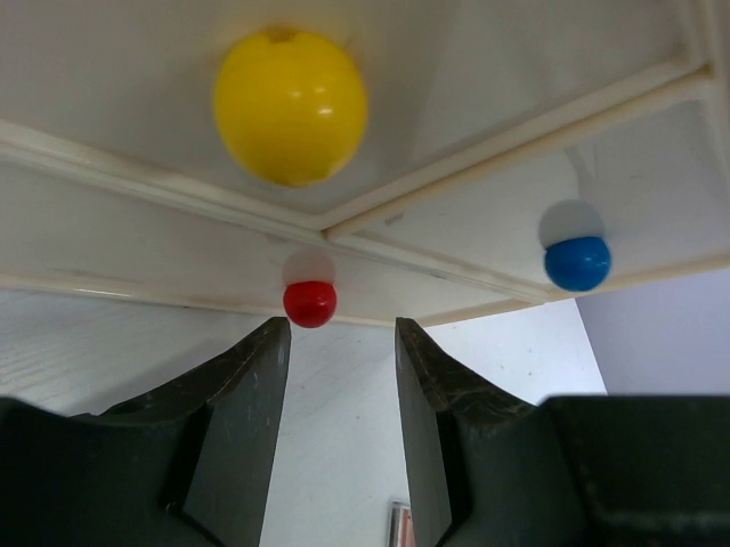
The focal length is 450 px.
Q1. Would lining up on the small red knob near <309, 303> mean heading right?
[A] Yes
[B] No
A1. B

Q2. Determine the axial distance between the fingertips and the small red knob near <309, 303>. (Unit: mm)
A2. 9 mm

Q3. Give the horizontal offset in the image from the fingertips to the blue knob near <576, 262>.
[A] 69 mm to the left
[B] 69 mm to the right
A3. B

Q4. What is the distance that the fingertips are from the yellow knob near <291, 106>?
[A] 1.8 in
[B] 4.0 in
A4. B

